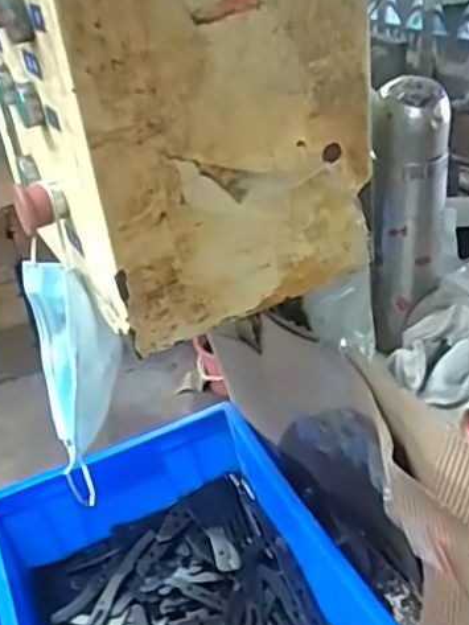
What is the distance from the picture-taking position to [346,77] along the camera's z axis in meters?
0.48

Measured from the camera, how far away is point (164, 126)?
1.422ft

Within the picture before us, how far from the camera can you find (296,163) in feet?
1.59

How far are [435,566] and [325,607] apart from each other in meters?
0.18

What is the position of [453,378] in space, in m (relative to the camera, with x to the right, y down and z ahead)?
(0.168, 0.050, 0.561)

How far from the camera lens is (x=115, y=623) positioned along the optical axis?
0.73 metres

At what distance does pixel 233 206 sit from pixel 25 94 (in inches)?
6.21

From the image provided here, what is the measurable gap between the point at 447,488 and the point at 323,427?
194mm

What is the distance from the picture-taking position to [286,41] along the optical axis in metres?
0.45

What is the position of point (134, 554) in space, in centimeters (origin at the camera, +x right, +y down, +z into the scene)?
(-10.9, 26.3, 80.3)

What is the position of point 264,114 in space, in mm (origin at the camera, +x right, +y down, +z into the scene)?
(19, -125, 459)

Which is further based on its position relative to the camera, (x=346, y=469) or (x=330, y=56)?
(x=346, y=469)

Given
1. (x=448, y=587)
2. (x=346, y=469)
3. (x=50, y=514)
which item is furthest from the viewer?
(x=50, y=514)

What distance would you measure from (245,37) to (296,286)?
18.0cm

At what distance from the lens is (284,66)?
1.489 feet

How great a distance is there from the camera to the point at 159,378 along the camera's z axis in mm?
2197

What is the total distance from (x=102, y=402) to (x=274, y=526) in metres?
0.31

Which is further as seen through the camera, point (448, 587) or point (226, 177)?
point (448, 587)

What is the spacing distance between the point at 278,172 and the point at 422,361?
0.19 metres

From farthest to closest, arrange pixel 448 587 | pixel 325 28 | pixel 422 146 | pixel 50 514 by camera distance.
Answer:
1. pixel 50 514
2. pixel 422 146
3. pixel 448 587
4. pixel 325 28

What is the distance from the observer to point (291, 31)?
445mm

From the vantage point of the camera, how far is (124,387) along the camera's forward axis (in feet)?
7.30

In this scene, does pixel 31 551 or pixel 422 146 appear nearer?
pixel 422 146
